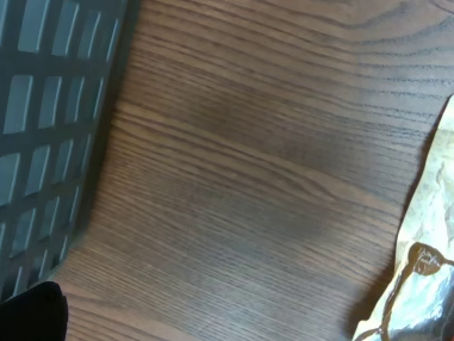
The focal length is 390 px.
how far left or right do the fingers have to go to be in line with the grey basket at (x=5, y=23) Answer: 9.3 centimeters left
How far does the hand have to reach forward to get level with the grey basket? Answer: 7.7 centimeters
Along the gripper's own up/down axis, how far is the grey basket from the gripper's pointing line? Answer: 5.8 centimeters up
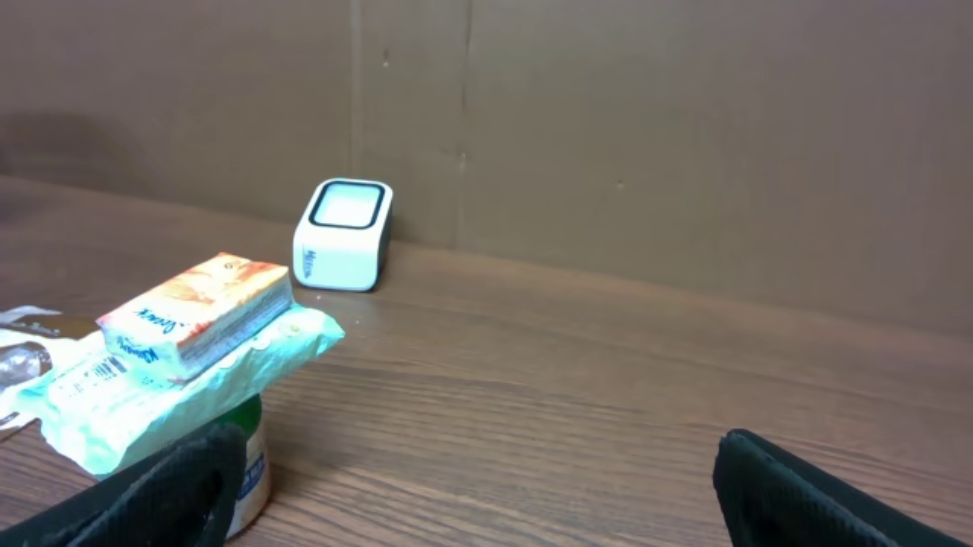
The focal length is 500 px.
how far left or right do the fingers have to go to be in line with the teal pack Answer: 15.5 centimeters left
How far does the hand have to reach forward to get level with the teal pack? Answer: 8.9 centimeters
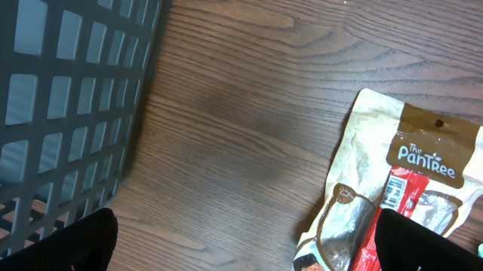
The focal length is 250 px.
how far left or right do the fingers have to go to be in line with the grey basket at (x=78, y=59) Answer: 9.5 centimeters left
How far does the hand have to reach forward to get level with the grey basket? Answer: 7.7 centimeters
